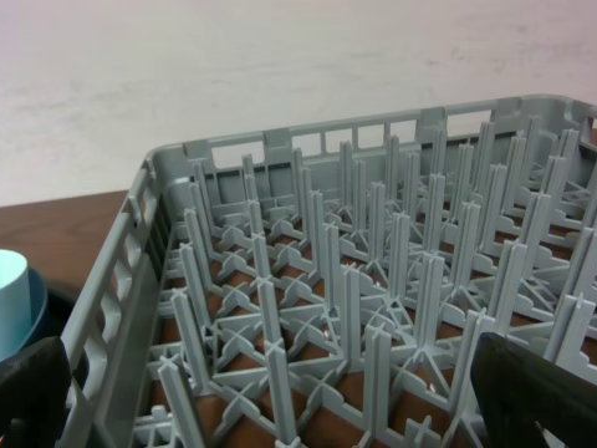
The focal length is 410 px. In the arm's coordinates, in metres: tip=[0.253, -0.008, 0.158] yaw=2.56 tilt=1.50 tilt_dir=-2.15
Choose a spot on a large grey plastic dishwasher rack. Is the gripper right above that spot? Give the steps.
Large grey plastic dishwasher rack: at (438, 238)
Going straight down, the gripper lands: below the picture
Offset right in the picture ≈ 0.139 m
Offset up in the picture ≈ 0.253 m
Picture right, in the arm's axes = (cos(yaw), sin(yaw)) = (cos(2.56), sin(2.56)) = (-0.836, 0.549)
Picture up, in the arm's axes = (-sin(yaw), cos(yaw)) = (-0.549, -0.836)
Move = offset right × picture right + offset up × picture up = 0.139 × (-0.836, 0.549) + 0.253 × (-0.549, -0.836) = (-0.255, -0.135) m
Goal = tip + move = (0.253, -0.008) + (-0.255, -0.135) = (-0.002, -0.143) m
Length of the move = √((-0.255)² + (-0.135)²) = 0.289 m
Lined up (within 0.02 m)? 0.289 ≥ 0.02, so no
